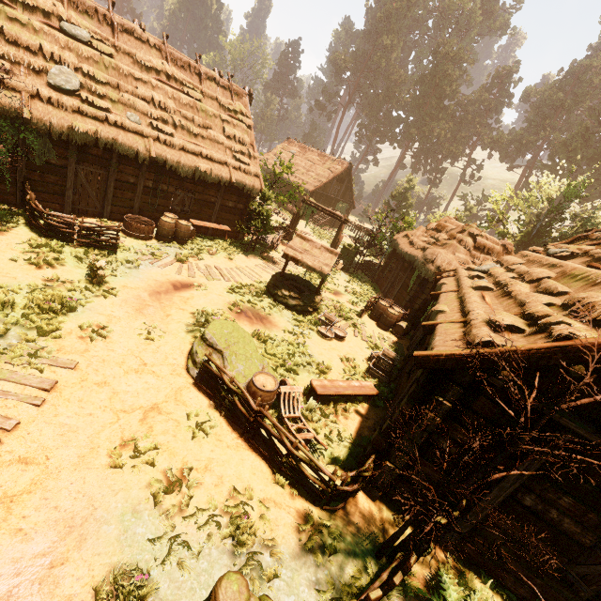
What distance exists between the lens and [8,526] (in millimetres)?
4184

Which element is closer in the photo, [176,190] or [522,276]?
[522,276]

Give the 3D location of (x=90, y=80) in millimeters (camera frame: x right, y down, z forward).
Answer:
(-8256, -8662, 11820)

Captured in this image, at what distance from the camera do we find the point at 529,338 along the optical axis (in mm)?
5203

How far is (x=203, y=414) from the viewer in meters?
6.75

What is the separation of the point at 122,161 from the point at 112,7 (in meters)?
6.51

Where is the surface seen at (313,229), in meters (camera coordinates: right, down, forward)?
(1.32, -7.40, 31.36)

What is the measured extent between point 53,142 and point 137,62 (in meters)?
5.56

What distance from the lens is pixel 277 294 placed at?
42.3 feet

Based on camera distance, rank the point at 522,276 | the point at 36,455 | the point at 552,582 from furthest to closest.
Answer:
1. the point at 522,276
2. the point at 552,582
3. the point at 36,455

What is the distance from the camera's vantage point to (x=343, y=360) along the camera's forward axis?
437 inches

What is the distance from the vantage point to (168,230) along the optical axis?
13.7m

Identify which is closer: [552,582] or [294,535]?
[294,535]

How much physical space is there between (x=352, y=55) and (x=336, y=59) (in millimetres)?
6000

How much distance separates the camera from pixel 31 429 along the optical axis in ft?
17.3

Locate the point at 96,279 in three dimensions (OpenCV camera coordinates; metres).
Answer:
(-6.25, -0.65, 9.20)

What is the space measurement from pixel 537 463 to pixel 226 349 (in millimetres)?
6739

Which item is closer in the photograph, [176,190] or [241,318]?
[241,318]

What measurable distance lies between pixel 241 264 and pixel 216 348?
847 cm

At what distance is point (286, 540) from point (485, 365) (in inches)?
177

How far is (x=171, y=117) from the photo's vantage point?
1396cm

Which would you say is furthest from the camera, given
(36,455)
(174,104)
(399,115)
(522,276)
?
(399,115)

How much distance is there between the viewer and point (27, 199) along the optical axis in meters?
10.0
